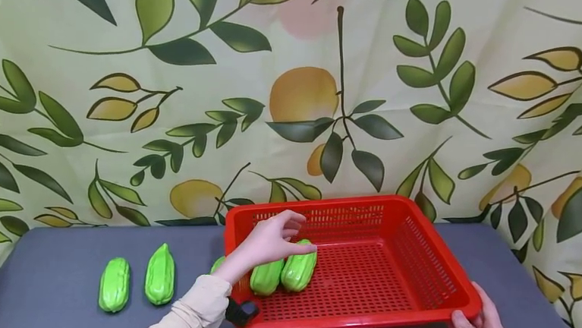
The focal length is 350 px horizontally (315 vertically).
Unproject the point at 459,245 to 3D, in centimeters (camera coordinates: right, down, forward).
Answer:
(32.1, 17.5, 71.4)

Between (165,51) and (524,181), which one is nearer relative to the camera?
(165,51)

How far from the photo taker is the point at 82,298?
0.566 m

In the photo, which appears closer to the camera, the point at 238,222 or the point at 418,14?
the point at 418,14

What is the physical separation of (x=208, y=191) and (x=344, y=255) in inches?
11.74

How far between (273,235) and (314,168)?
208mm

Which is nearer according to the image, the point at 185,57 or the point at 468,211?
the point at 185,57

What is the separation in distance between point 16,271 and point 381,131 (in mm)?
739

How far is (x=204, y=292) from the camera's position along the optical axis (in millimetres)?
387

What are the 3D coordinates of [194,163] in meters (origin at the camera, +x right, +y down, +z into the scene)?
(-0.174, -0.001, 0.622)

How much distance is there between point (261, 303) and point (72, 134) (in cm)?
44.2

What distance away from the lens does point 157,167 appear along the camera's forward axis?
625 millimetres

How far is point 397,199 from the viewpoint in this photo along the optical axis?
675 millimetres

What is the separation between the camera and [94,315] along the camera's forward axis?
541 mm

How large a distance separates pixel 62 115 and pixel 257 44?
12.56 inches

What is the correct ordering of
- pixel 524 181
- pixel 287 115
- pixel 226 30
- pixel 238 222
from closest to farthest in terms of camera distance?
pixel 226 30 → pixel 287 115 → pixel 238 222 → pixel 524 181

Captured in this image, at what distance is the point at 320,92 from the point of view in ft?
1.706

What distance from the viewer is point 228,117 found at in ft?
1.840

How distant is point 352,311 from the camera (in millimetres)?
581

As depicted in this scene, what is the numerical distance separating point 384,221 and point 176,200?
16.28 inches

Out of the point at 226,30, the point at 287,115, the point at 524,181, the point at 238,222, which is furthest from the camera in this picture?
the point at 524,181

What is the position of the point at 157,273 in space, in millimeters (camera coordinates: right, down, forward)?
(-232, 213, 577)

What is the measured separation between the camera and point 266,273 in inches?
22.91
